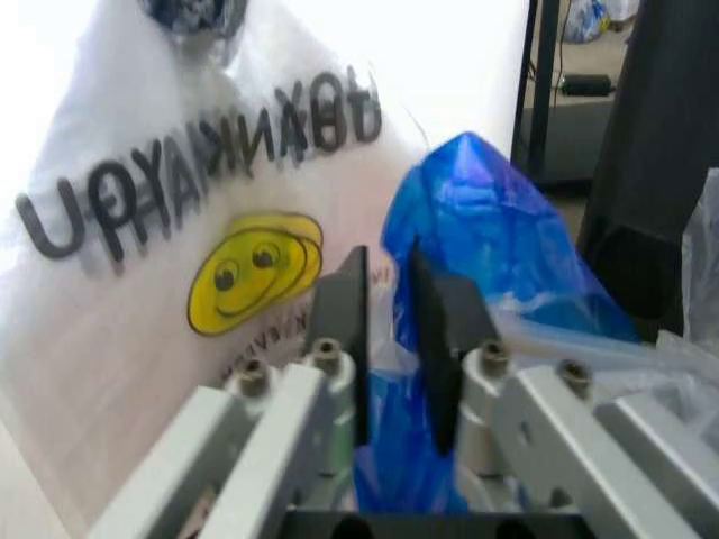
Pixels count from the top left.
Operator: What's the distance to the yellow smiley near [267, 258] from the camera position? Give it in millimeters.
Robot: 310 millimeters.
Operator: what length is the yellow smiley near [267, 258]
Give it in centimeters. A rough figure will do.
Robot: 11 centimeters.
